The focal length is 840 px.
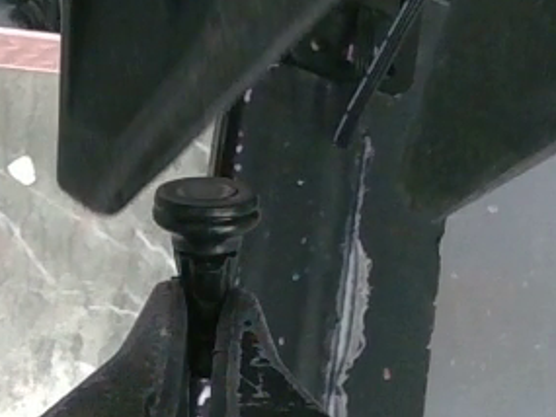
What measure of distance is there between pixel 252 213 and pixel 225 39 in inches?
1.95

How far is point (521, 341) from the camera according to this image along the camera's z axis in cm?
42.7

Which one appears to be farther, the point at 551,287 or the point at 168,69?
the point at 551,287

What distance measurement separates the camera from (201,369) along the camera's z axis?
0.376ft

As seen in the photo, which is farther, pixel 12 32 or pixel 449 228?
pixel 449 228

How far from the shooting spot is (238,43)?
90 millimetres

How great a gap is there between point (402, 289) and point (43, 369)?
165mm

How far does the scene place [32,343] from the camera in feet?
0.967

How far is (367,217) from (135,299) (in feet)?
0.367

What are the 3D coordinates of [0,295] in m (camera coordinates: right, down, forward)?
(-0.096, 0.030, 0.289)

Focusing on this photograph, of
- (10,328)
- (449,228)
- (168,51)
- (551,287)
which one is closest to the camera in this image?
(168,51)

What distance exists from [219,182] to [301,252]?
0.716 feet

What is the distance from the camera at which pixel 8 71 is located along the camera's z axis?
29.1 cm

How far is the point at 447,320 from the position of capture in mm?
398

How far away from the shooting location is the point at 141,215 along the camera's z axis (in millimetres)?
318

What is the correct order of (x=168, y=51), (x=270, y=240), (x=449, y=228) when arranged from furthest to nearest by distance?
(x=449, y=228) → (x=270, y=240) → (x=168, y=51)

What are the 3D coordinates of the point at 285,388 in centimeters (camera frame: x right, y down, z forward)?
(0.1, 2.1, 9.9)

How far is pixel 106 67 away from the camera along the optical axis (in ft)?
0.353

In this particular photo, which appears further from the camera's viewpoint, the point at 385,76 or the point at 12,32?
the point at 385,76

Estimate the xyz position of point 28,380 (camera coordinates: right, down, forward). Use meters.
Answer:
(-0.088, 0.061, 0.294)

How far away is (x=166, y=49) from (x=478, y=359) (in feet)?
1.126

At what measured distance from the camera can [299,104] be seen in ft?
1.167

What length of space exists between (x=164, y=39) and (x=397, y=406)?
12.20 inches
